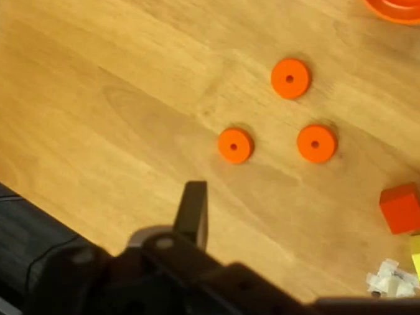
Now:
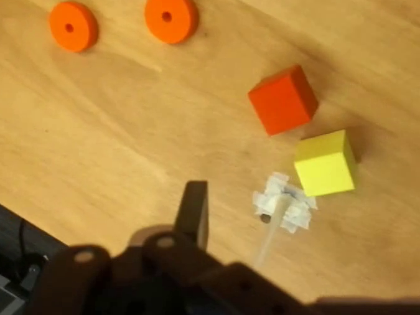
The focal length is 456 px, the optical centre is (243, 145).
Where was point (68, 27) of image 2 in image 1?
[233, 146]
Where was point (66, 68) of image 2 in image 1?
[222, 173]
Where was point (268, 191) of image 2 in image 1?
[380, 273]
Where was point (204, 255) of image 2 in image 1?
on the gripper
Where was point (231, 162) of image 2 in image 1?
[352, 249]
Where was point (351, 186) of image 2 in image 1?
out of view
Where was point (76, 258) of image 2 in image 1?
on the gripper
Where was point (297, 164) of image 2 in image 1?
[415, 255]
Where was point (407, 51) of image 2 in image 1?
out of view
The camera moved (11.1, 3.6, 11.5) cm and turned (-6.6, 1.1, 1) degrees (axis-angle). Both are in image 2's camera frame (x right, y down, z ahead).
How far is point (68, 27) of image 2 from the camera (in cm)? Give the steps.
Match in image 1: (233, 146)
Lens distortion: small
Without the rotation = (233, 146) rotated by (6.6, -1.1, -1) degrees = (224, 93)
Parallax in x = 224 - 68 = 156 px
Pixels from centre = 224 - 243 = -19 px
Depth = (focal length · move right - pixels from centre · move ahead) / parallax = (456 · 11.1 - (-19) · 11.5) / 156 = (5061.6 - (-218.5)) / 156 = 5280.1 / 156 = 33.8 cm
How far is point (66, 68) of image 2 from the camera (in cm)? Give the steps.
Match in image 1: (222, 173)
Lens distortion: small
Without the rotation = (222, 173) rotated by (6.6, -1.1, -1) degrees = (213, 121)
Parallax in x = 213 - 66 = 147 px
Pixels from centre = 213 - 243 = -30 px
Depth = (focal length · move right - pixels from centre · move ahead) / parallax = (456 · 11.1 - (-30) · 11.5) / 147 = (5061.6 - (-345)) / 147 = 5406.6 / 147 = 36.8 cm
